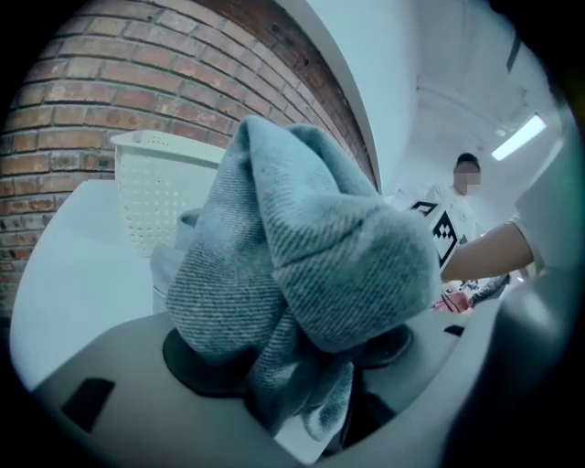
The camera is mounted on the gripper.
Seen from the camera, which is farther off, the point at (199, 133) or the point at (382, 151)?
The more distant is the point at (382, 151).
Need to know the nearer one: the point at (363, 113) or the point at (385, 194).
The point at (363, 113) is nearer.
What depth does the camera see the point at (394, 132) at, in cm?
Looks like 104.9 cm.
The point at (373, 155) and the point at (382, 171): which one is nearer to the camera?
Should be the point at (373, 155).
